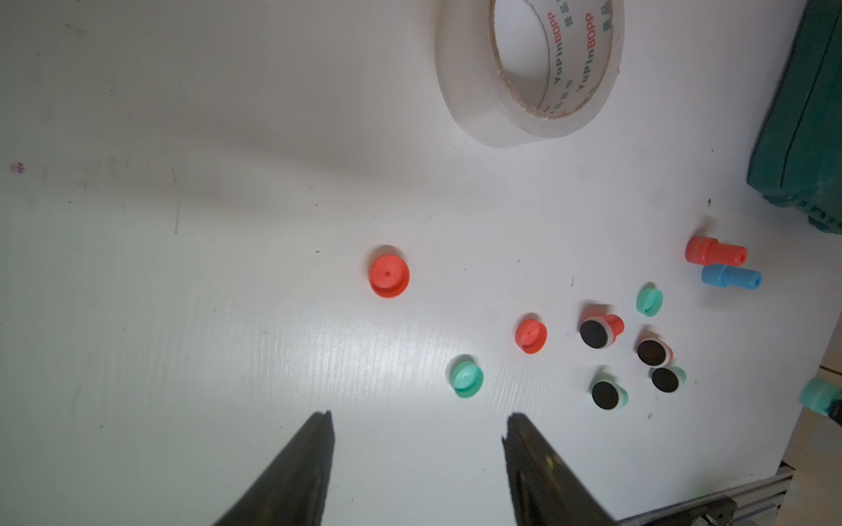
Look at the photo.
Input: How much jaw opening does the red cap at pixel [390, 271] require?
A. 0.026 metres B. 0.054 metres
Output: A
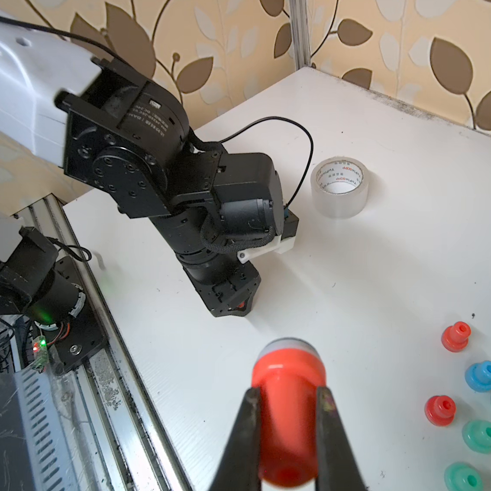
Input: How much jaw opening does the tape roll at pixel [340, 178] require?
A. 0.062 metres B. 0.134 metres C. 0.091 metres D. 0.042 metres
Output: C
